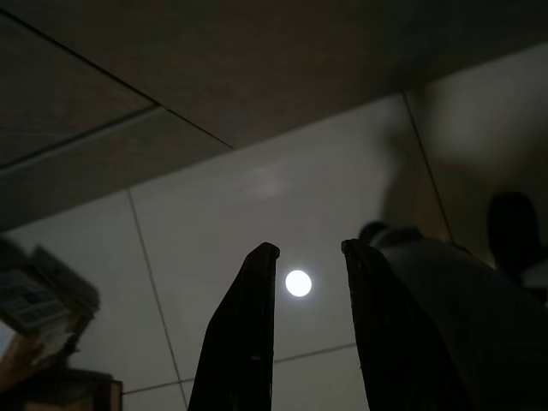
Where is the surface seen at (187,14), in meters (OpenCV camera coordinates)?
(-0.066, -0.140, 0.252)

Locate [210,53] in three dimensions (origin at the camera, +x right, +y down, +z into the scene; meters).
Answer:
(-0.060, -0.136, 0.310)

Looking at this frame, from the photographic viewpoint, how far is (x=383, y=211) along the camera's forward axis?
62.7cm

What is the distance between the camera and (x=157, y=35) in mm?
267

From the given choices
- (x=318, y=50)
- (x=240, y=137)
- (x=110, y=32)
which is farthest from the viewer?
(x=240, y=137)

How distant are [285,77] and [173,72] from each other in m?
0.132

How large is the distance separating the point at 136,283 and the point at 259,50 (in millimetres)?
578

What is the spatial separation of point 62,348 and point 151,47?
758 mm

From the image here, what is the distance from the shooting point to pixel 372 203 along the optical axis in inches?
24.80

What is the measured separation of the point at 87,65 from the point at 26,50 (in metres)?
0.043

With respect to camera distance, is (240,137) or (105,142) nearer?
(105,142)

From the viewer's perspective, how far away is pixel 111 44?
0.264m

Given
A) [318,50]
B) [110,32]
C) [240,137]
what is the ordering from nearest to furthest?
[110,32], [318,50], [240,137]

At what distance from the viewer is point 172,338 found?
70.8cm

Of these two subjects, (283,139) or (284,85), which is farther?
(283,139)

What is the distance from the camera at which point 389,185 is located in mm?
624

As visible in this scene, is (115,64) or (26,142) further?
(26,142)

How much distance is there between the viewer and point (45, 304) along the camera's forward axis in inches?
27.91

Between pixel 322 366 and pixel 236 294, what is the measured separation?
64.4 cm

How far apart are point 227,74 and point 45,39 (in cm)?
15.9

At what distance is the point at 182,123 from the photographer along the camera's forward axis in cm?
44.3

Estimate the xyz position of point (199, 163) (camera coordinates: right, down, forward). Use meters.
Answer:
(-0.153, -0.083, 0.679)

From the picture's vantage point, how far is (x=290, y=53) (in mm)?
347
